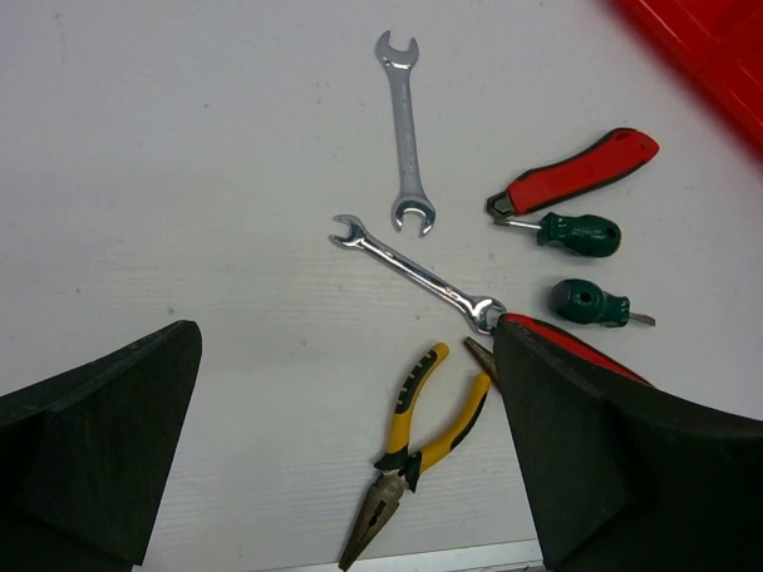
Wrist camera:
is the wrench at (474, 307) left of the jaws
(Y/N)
N
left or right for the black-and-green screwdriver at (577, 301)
That's right.
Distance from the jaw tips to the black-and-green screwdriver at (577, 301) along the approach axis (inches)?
Around 5.0 in forward.
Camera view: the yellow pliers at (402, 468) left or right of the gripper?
The yellow pliers at (402, 468)? right.
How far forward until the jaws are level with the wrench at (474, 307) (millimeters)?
132 mm along the approach axis.
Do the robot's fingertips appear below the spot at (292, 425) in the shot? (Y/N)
N.
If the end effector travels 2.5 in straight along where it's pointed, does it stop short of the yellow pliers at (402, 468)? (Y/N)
N
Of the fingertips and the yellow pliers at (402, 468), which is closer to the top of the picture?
The fingertips are nearer the top of the picture than the yellow pliers at (402, 468).
